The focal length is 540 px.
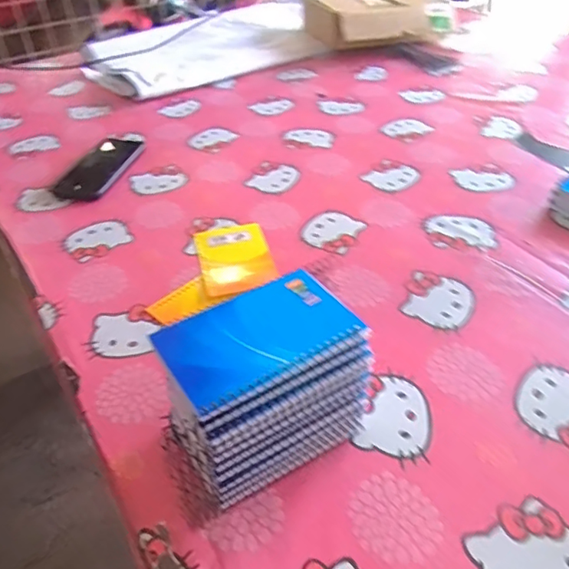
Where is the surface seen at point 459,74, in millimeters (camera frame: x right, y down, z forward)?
(340, -409, 1050)

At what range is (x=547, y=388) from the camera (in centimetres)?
47.4

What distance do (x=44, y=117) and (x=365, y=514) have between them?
897mm

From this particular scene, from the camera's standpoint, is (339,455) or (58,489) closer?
(339,455)

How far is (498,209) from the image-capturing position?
0.691 m

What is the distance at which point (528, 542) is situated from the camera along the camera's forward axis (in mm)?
374

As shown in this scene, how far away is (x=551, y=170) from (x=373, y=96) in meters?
0.373

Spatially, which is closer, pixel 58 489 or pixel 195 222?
pixel 195 222

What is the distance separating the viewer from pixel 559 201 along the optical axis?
67.3 cm

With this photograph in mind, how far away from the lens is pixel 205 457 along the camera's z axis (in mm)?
349

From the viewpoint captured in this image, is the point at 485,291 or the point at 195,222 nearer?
the point at 485,291

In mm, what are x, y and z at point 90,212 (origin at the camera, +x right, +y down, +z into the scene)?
(-258, -97, 721)

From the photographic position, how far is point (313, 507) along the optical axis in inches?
15.72

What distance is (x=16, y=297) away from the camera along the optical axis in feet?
4.698

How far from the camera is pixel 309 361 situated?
14.15 inches

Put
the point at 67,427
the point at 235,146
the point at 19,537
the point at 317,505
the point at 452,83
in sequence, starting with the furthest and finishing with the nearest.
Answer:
the point at 67,427, the point at 19,537, the point at 452,83, the point at 235,146, the point at 317,505

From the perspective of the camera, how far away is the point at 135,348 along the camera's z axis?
1.738 ft

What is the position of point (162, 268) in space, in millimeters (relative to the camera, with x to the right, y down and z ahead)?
(-139, -19, 621)

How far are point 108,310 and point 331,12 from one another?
2.734ft

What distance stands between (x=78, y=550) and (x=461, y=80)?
127.4 cm

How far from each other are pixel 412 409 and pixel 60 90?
0.967 m

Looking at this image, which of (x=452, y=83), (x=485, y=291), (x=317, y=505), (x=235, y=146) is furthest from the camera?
(x=452, y=83)

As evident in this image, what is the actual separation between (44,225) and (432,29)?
895 mm
